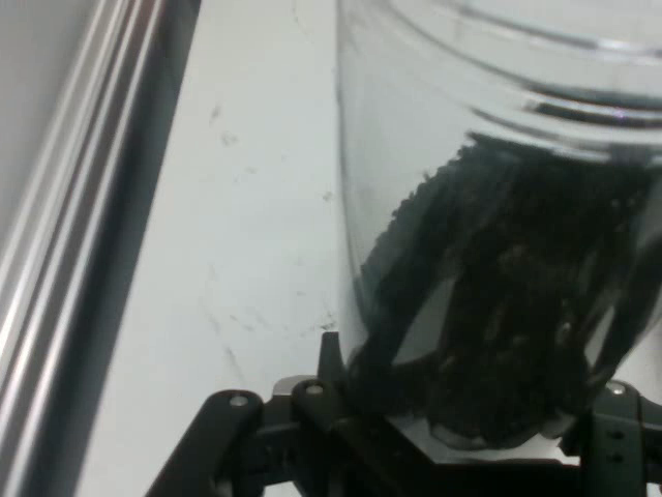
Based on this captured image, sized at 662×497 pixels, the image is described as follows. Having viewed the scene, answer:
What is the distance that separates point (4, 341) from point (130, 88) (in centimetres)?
33.0

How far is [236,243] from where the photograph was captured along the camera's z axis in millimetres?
433

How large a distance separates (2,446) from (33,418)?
0.035 metres

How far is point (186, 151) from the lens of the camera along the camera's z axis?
1.648ft

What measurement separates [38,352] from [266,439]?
0.456 meters

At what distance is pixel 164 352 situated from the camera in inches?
15.96

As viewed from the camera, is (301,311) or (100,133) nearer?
(301,311)

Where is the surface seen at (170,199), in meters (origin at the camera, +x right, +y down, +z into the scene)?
(-0.124, -0.037, 0.481)

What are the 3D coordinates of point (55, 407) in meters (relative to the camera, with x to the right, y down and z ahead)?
(-0.229, 0.133, 0.524)

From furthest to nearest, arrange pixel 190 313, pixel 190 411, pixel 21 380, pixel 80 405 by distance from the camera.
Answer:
pixel 80 405 > pixel 21 380 > pixel 190 313 > pixel 190 411

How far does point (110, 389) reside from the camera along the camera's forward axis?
1.330 ft

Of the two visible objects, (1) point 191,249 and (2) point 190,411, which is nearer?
(2) point 190,411

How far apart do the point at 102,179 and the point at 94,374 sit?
0.642ft

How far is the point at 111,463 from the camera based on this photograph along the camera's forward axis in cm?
37.6

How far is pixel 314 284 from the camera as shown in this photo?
392mm

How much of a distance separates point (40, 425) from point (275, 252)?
245 mm

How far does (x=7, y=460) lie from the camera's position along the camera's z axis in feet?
1.492

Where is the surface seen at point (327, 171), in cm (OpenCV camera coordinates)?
(-0.3, -5.4, 43.9)

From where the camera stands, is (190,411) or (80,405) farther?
(80,405)

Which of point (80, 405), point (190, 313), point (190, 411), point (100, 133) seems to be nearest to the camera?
point (190, 411)

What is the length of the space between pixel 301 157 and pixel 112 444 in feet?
0.747

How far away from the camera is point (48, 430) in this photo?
508 millimetres

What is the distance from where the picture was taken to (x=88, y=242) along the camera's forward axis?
0.596 m
